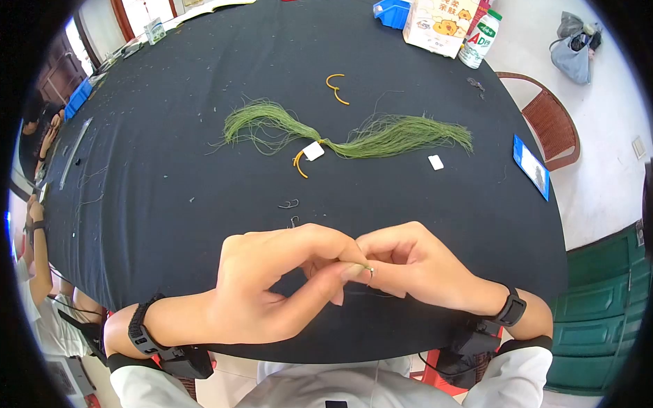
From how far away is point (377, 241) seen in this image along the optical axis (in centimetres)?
15.6

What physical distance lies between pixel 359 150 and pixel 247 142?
0.139 meters

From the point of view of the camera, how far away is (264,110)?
264mm

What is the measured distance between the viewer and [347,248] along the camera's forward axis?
10.7 centimetres

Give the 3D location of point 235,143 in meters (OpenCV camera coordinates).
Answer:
(-0.116, -0.077, 0.245)

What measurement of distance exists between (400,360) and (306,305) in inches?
15.64

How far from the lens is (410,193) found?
0.787ft

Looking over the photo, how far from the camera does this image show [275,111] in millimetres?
263

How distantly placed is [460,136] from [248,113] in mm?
318

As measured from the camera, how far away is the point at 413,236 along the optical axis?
0.153m

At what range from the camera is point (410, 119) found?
0.921 feet

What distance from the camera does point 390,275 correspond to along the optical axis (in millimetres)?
137

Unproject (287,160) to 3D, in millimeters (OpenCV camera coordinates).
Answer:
(-45, -50, 241)

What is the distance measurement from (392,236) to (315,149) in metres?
0.140

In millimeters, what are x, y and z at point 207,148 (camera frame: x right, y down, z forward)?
(-154, -73, 238)

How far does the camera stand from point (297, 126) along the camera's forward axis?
0.253 metres
